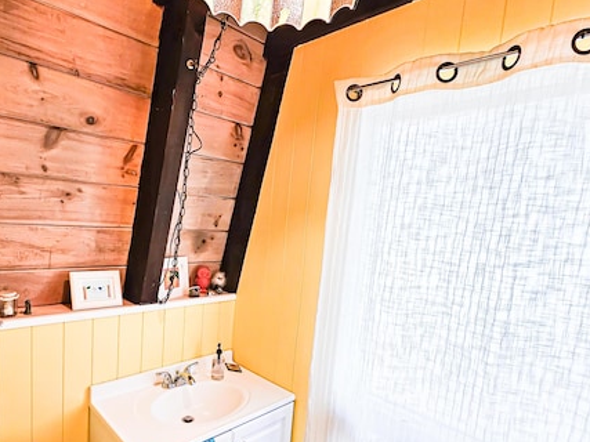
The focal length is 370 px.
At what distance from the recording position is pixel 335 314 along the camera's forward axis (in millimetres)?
1502

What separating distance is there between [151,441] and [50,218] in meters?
0.93

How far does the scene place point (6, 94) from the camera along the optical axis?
3.60ft

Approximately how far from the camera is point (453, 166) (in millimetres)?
1297

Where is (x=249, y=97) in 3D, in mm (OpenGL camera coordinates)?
(-224, 555, -1760)

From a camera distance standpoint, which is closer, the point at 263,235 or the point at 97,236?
the point at 97,236

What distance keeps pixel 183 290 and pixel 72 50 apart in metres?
1.15

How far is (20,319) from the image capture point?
4.06 ft

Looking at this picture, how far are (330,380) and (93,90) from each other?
1.42m

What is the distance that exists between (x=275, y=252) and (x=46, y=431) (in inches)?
50.2

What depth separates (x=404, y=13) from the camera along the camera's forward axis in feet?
4.82

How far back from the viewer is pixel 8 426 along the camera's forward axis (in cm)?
122

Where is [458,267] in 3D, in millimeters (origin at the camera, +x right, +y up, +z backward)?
(501, -155, -1263)

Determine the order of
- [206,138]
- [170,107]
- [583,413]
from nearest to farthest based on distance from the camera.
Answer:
[583,413]
[170,107]
[206,138]

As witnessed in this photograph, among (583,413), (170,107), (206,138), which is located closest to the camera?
(583,413)

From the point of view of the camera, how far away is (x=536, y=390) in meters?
1.13

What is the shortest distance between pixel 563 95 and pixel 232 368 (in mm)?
1710

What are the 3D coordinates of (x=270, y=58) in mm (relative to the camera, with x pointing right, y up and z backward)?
(-128, 706, -1734)

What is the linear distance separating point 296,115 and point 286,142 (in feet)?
0.41

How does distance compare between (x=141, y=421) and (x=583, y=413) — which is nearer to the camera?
(x=583, y=413)

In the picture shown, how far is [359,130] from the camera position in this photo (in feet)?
4.84

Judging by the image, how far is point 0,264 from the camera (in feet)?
4.13
